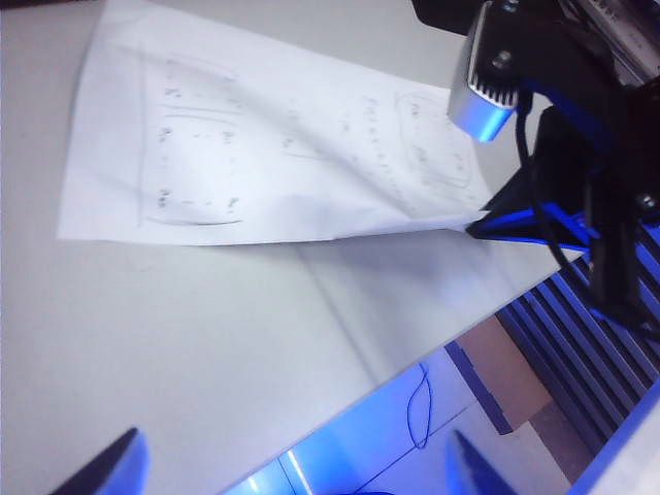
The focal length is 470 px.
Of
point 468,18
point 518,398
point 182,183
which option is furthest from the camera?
point 518,398

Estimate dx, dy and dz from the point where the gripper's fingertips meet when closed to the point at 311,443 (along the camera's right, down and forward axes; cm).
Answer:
(-0.4, 5.7, 13.3)

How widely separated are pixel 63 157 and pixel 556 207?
255 mm

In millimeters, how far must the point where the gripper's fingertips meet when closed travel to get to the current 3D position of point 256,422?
139

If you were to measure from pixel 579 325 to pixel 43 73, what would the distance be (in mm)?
1000

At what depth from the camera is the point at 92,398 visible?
203 millimetres

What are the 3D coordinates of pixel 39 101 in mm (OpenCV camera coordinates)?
(-167, -82, 262)

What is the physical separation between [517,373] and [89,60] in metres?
1.054

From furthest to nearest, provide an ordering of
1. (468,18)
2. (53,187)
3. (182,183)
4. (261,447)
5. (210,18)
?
(468,18) > (210,18) > (182,183) > (53,187) > (261,447)

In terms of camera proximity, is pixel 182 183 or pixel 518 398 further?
pixel 518 398

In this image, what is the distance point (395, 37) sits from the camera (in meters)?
0.432

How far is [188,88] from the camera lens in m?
0.308

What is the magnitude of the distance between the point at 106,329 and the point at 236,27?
24.9 cm

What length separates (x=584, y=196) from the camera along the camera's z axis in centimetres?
21.4

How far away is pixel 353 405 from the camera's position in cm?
24.4

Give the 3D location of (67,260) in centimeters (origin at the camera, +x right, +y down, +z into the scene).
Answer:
(-13.1, 0.6, 22.7)

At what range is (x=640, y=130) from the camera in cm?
19.7

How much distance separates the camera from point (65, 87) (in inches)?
10.76

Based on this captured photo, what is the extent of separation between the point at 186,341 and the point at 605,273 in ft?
0.622

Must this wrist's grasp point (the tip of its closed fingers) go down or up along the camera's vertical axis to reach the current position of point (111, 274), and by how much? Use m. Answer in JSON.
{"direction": "up", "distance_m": 0.025}

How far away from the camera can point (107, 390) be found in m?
0.206

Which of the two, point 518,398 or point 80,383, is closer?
point 80,383

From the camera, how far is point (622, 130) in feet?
0.645

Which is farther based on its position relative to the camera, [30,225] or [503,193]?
[503,193]

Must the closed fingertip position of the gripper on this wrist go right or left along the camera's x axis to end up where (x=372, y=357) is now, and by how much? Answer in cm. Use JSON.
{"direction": "right", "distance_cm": 2.8}

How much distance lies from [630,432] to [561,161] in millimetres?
188

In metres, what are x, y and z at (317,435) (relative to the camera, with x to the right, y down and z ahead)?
(-0.011, 0.092, 0.231)
